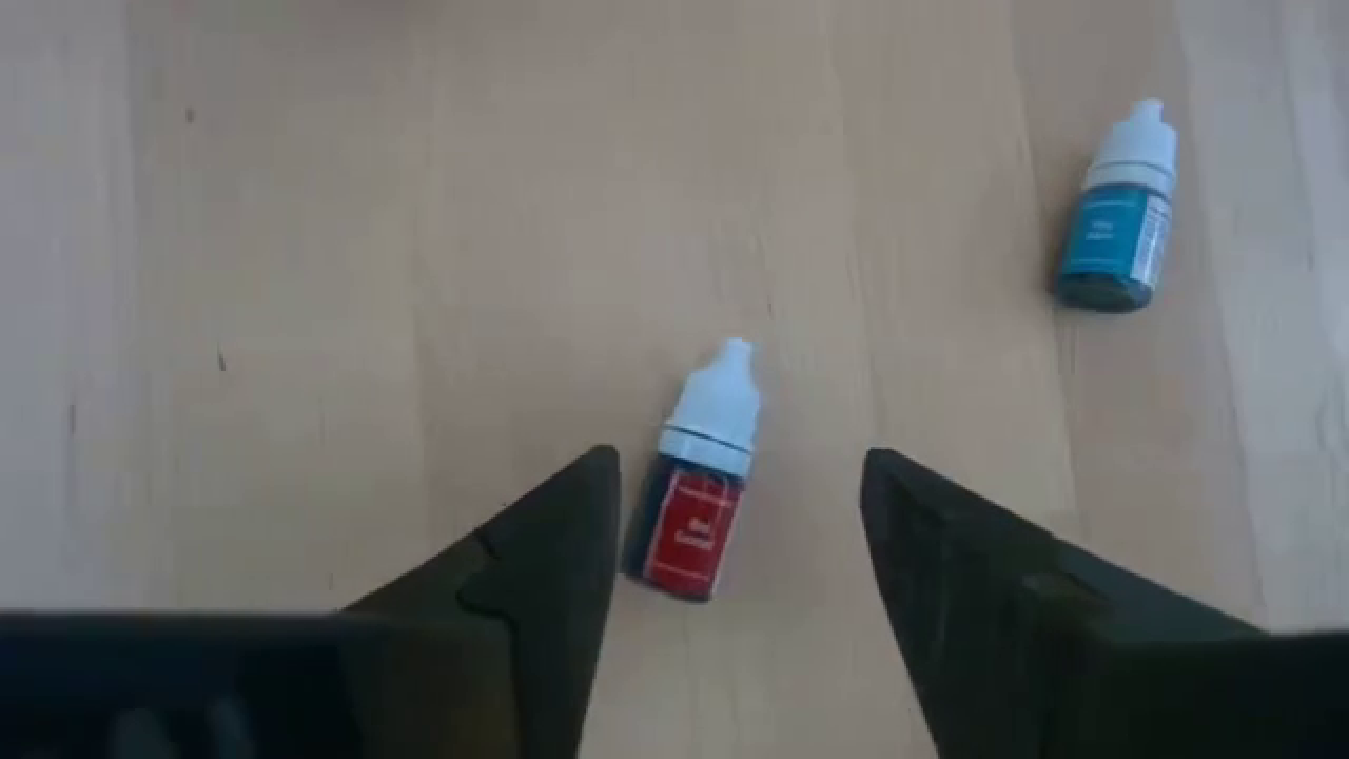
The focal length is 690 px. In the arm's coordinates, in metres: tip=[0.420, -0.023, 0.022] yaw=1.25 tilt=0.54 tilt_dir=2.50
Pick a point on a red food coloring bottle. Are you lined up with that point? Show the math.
Red food coloring bottle: pixel (700, 500)
Where the gripper would land: (713, 494)
Error right in the image ~ -0.003 m
Error up in the image ~ -0.001 m
Image right, in the arm's axes = (cos(yaw), sin(yaw)) = (cos(1.25), sin(1.25)) = (0.315, 0.949)
Image up, in the arm's axes = (-sin(yaw), cos(yaw)) = (-0.949, 0.315)
Move = error right * image right + error up * image up = -0.003 * (0.315, 0.949) + (-0.001) * (-0.949, 0.315) = (0.000, -0.003) m
Target = tip + move = (0.420, -0.023) + (0.000, -0.003) = (0.420, -0.026) m
Distance to move = sqrt(0.000**2 + (-0.003)**2) = 0.003 m
Lined up (within 0.02 m)? 0.003 < 0.02, so yes
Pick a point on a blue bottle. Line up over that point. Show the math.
Blue bottle: pixel (1113, 207)
Where the gripper would land: (713, 494)
Error right in the image ~ 0.089 m
Error up in the image ~ 0.062 m
Image right, in the arm's axes = (cos(yaw), sin(yaw)) = (cos(1.25), sin(1.25)) = (0.315, 0.949)
Image up, in the arm's axes = (-sin(yaw), cos(yaw)) = (-0.949, 0.315)
Move = error right * image right + error up * image up = 0.089 * (0.315, 0.949) + 0.062 * (-0.949, 0.315) = (-0.031, 0.104) m
Target = tip + move = (0.420, -0.023) + (-0.031, 0.104) = (0.389, 0.081) m
Distance to move = sqrt((-0.031)**2 + 0.104**2) = 0.109 m
Lined up already (within 0.02 m)? 0.109 >= 0.02, so no
